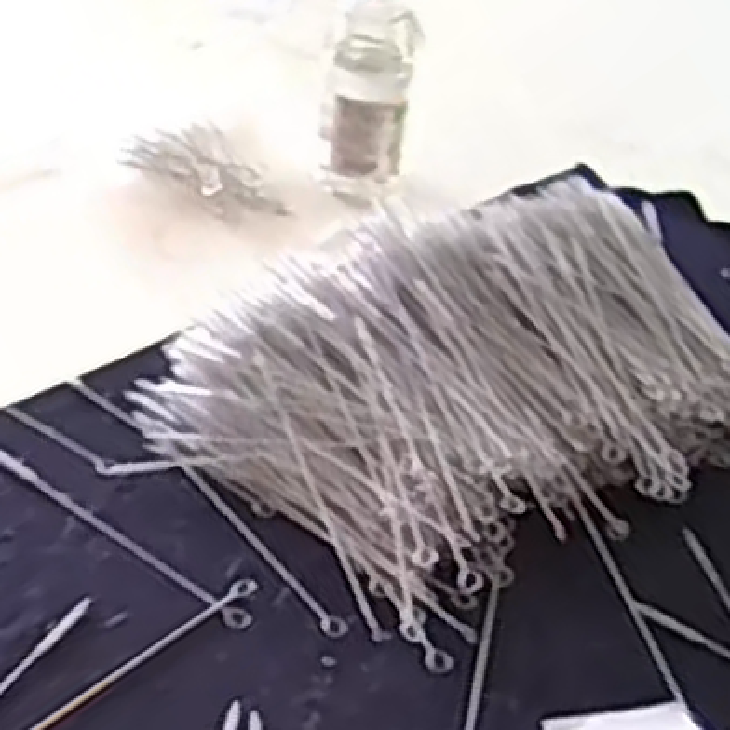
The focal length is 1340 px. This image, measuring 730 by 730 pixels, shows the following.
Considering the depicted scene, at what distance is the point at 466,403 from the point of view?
0.697 meters

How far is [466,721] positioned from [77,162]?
0.450 m

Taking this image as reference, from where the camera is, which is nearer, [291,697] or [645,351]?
[291,697]

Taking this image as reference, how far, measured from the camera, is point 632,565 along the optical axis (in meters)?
0.679

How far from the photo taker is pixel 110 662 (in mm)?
619

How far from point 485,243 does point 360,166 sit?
13.1 cm

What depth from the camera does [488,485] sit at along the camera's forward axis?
66.2cm

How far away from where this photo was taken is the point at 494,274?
29.84 inches

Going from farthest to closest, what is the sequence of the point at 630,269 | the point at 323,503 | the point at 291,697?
the point at 630,269 → the point at 323,503 → the point at 291,697

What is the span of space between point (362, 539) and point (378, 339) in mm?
113

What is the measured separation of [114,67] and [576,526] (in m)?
0.556

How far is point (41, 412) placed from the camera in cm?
72.2

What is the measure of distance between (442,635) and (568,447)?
0.118m

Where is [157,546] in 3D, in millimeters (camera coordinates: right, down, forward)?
(-102, 88, 664)

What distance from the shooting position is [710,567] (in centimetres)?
69.0

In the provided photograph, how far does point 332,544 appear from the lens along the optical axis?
0.669 meters

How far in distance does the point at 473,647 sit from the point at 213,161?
393mm

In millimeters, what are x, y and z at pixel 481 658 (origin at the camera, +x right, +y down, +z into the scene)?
(52, 131, 637)

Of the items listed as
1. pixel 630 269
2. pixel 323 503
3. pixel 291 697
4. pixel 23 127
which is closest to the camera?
pixel 291 697

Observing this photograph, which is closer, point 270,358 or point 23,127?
point 270,358

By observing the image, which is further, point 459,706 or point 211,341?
point 211,341

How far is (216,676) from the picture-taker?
2.033 ft

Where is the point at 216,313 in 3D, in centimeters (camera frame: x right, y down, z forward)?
(-8.3, -2.9, 74.5)
